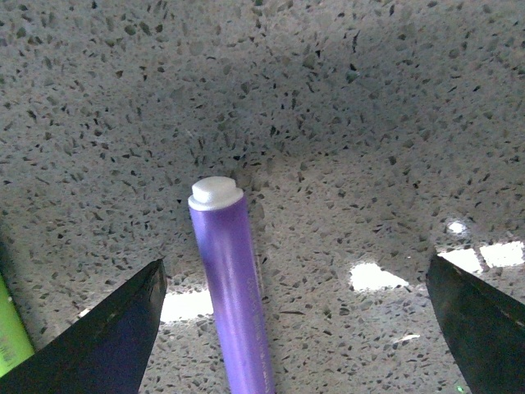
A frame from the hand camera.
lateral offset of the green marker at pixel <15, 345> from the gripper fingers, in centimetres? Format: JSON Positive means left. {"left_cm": 9.3}
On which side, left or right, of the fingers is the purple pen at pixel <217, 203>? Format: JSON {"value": "left"}
